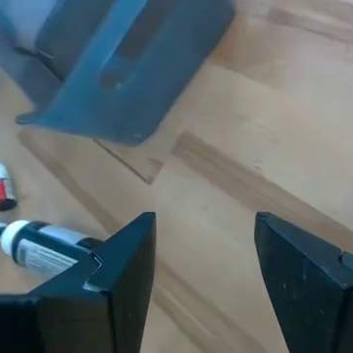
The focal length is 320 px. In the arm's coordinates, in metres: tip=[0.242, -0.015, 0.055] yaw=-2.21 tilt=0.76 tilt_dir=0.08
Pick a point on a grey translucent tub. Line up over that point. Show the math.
Grey translucent tub: at (115, 59)
Spot straight below the gripper: (272, 231)
Offset right in the picture ≈ -0.051 m
Offset up in the picture ≈ 0.079 m
Picture right, in the arm's axes = (cos(yaw), sin(yaw)) = (cos(-2.21), sin(-2.21)) = (-0.597, -0.803)
Picture up, in the arm's axes = (-sin(yaw), cos(yaw)) = (0.803, -0.597)
Move = offset right × picture right + offset up × picture up = -0.051 × (-0.597, -0.803) + 0.079 × (0.803, -0.597) = (0.094, -0.006) m
Target = tip + move = (0.242, -0.015) + (0.094, -0.006) = (0.336, -0.021) m
Length of the move = √(0.094² + (-0.006)²) = 0.094 m
Lined up before moving (within 0.02 m)? 0.094 ≥ 0.02, so no
